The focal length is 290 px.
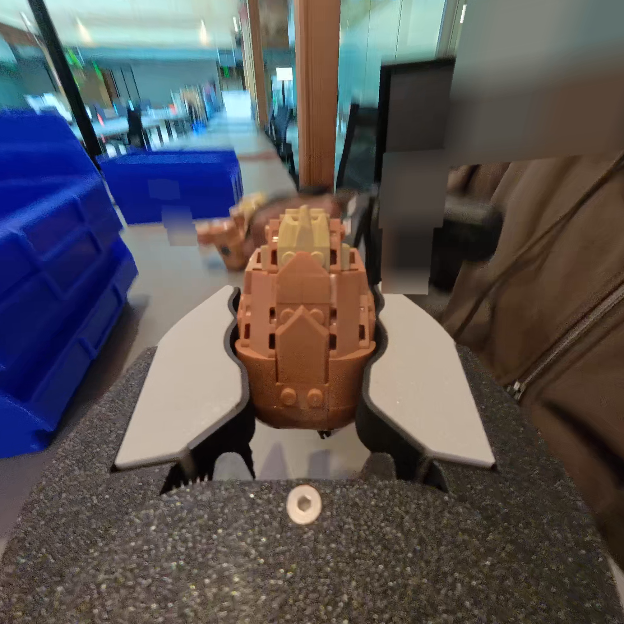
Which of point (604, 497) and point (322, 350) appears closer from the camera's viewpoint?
point (322, 350)

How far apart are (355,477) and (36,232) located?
249mm

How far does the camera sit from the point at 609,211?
20.4cm

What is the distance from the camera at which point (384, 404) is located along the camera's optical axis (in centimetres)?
7.2

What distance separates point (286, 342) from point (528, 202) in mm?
282

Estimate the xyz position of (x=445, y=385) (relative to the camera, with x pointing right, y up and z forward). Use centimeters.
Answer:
(3.5, -1.9, 7.7)

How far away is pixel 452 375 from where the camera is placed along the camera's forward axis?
3.17 inches

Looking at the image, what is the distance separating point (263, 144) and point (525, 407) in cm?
216.1

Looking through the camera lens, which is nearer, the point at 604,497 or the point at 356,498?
the point at 356,498

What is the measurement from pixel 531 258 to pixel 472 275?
6.5cm

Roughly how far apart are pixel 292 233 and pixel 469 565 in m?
0.083

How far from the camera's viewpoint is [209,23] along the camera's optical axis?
4.863 meters

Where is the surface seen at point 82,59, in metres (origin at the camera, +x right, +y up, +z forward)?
(-3.930, 4.308, 4.816)

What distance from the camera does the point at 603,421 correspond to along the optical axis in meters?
0.167

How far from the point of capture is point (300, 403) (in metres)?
0.091

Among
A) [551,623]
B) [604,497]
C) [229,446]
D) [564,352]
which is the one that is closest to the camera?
[551,623]

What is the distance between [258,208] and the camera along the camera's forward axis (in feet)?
1.119

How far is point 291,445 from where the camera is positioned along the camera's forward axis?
193mm

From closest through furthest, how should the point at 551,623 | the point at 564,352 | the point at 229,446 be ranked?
the point at 551,623 → the point at 229,446 → the point at 564,352

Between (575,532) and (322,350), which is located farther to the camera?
(322,350)

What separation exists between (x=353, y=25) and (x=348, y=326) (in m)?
5.274

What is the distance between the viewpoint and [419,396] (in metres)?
0.075

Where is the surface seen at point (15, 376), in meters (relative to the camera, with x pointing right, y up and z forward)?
(-0.168, -0.037, 0.162)
